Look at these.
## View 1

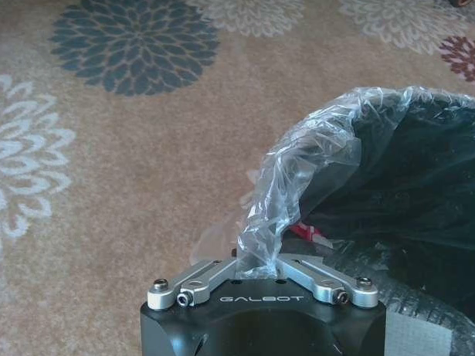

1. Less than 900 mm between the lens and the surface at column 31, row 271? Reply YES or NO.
YES.
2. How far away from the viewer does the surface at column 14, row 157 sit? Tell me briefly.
The surface at column 14, row 157 sits about 526 mm away.
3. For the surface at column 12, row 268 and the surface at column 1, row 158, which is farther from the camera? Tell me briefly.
I think the surface at column 1, row 158.
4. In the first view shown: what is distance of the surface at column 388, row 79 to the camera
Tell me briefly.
Estimated at 783 mm.
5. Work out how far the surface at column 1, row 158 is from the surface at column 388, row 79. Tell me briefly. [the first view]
Just about 865 mm.
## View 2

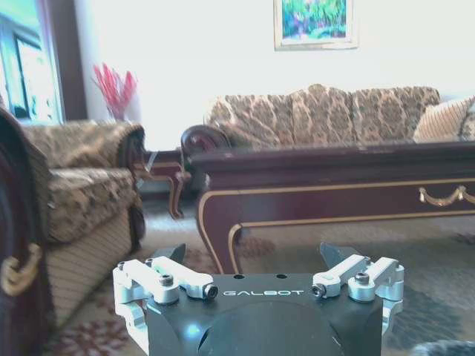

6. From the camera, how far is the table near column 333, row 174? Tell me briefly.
I'd estimate 779 mm.
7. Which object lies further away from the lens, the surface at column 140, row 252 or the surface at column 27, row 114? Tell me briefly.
The more distant is the surface at column 27, row 114.
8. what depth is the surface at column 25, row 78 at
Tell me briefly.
I'd say 2384 mm.
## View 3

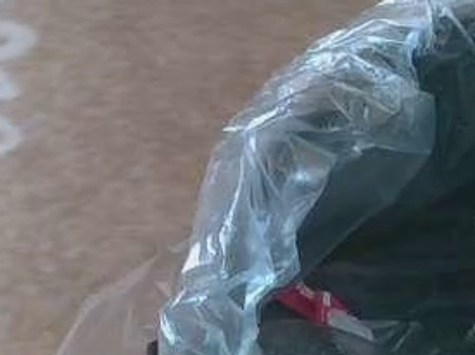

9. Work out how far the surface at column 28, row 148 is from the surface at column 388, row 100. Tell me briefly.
394 mm or so.
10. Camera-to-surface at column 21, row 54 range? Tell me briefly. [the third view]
Depth: 554 mm.
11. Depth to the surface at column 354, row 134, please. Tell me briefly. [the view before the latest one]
Maybe 2501 mm.
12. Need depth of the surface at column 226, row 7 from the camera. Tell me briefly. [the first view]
Roughly 816 mm.
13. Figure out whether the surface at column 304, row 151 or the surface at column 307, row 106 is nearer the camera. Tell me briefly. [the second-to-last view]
Closer: the surface at column 304, row 151
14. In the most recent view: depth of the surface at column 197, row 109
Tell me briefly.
Around 566 mm.
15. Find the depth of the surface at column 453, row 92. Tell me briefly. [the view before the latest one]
Roughly 2763 mm.
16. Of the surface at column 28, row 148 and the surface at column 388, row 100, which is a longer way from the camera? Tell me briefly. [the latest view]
the surface at column 28, row 148
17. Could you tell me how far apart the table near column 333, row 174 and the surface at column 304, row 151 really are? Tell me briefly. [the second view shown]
Looks like 116 mm.
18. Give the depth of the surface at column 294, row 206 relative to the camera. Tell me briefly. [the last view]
I'd say 155 mm.
